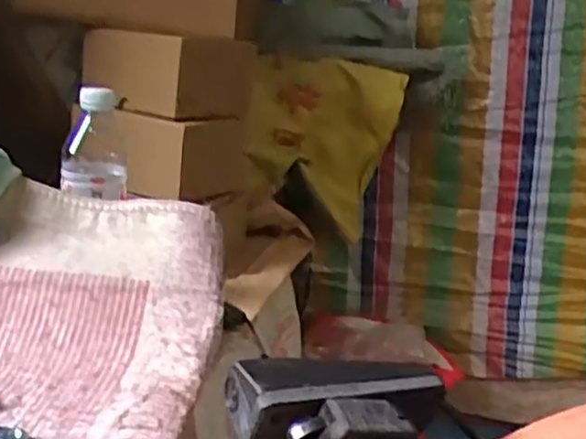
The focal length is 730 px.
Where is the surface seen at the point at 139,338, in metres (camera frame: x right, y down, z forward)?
(-0.110, 0.086, 0.517)

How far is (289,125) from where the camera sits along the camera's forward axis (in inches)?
44.87

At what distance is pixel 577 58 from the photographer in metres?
1.252

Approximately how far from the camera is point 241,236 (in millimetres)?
1025

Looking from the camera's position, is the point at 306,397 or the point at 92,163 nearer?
the point at 306,397

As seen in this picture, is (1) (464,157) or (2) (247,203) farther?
(1) (464,157)

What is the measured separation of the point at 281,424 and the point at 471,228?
118.0cm

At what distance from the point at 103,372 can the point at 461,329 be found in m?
0.997

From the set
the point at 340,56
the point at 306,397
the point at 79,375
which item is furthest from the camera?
the point at 340,56

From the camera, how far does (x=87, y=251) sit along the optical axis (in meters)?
0.558

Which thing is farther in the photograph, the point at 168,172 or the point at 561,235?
the point at 561,235

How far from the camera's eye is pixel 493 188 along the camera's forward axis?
1.328m

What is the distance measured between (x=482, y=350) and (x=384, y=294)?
210 millimetres

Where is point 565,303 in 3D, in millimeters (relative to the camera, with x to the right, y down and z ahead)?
(499, 154, 1356)

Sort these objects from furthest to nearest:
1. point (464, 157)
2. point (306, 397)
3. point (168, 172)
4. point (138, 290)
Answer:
point (464, 157)
point (168, 172)
point (138, 290)
point (306, 397)

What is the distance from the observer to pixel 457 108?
1.290m

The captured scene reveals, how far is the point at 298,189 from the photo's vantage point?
1.166 meters

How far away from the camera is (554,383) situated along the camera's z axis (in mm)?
1435

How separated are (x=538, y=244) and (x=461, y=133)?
0.841 feet

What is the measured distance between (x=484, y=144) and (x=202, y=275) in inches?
34.63

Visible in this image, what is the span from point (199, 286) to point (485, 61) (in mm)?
934

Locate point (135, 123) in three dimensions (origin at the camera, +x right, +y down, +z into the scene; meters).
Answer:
(-0.180, -0.110, 0.827)

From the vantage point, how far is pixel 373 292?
1.399 metres
